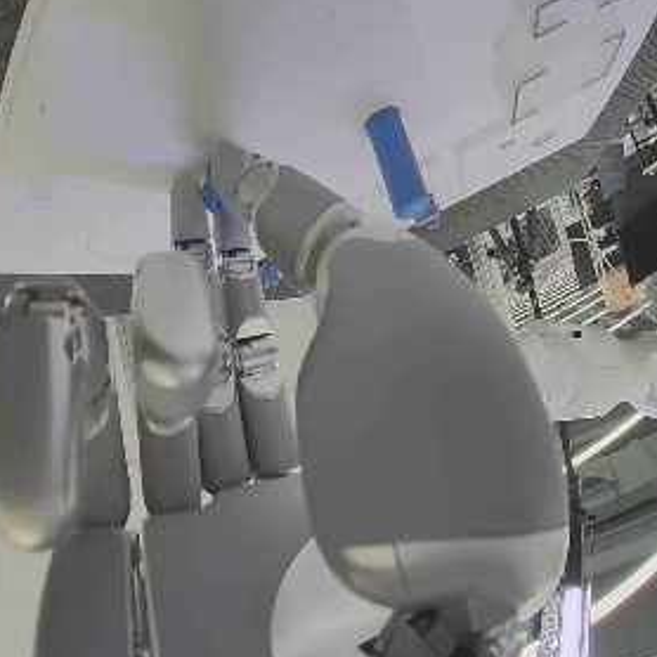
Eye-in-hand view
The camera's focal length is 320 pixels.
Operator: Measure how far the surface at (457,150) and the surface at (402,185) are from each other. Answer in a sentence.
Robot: A straight line from the surface at (457,150) to the surface at (402,185) would be 119mm long.
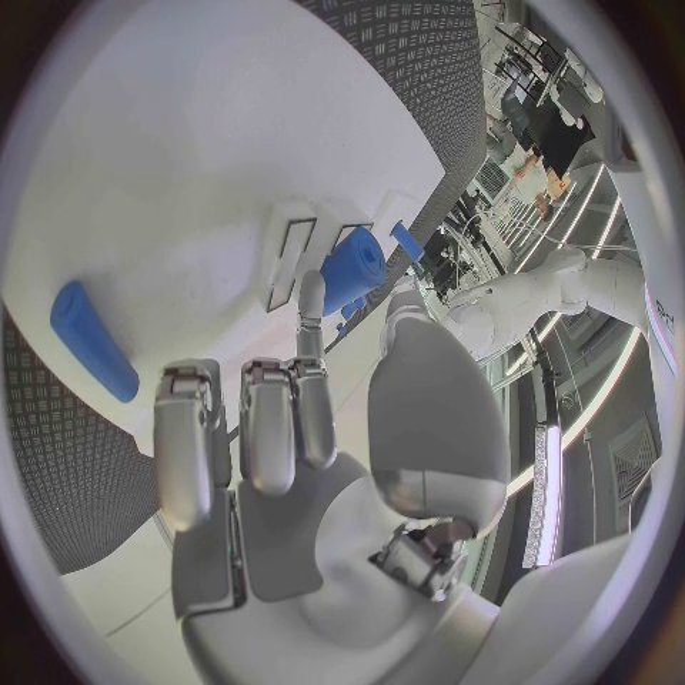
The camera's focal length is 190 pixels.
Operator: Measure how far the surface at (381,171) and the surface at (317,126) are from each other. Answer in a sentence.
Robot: A straight line from the surface at (381,171) to the surface at (317,126) would be 79mm long.
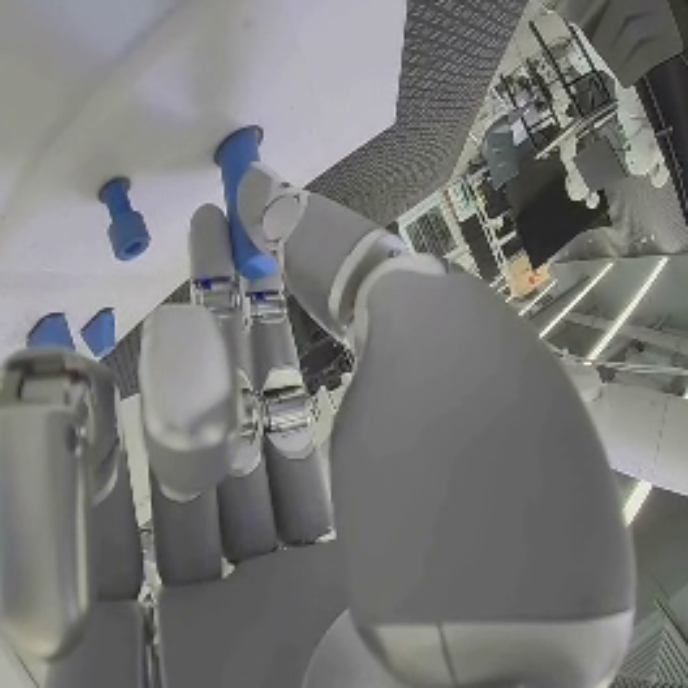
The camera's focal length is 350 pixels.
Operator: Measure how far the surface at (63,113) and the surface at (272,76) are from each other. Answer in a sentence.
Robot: A straight line from the surface at (63,113) to the surface at (272,76) would be 72mm long.
